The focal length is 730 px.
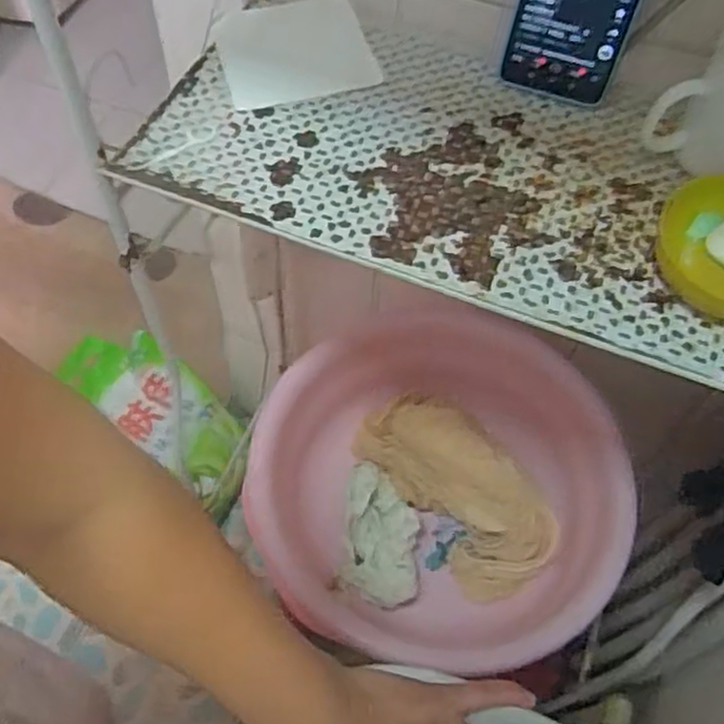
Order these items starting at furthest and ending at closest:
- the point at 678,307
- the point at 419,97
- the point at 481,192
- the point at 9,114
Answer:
the point at 9,114 → the point at 419,97 → the point at 481,192 → the point at 678,307

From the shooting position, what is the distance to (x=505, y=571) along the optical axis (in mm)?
766

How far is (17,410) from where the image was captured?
0.836 feet

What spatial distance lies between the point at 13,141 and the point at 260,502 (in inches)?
60.78

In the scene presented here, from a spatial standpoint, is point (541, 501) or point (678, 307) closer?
point (678, 307)

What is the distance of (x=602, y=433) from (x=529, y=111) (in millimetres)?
357

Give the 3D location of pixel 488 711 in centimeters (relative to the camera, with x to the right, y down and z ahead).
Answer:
(7.1, 19.9, 42.6)

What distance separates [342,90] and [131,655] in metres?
0.971

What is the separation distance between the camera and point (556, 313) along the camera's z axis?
44.3cm

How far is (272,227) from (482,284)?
141 millimetres

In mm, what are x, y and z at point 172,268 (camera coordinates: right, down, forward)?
(-402, -199, 1531)

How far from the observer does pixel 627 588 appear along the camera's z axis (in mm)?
666

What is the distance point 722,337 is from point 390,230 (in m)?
0.207

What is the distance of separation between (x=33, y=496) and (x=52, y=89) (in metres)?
1.919

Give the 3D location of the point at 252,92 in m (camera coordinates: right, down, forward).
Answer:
(-0.082, -0.202, 0.542)

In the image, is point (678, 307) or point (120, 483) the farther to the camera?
point (678, 307)

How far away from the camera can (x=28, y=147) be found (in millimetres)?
1870

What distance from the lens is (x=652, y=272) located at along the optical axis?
1.515ft

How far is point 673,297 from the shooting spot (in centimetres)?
44.9

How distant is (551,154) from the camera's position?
511 millimetres

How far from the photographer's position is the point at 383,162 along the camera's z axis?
0.510 metres

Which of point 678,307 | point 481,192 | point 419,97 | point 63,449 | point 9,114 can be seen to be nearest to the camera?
point 63,449
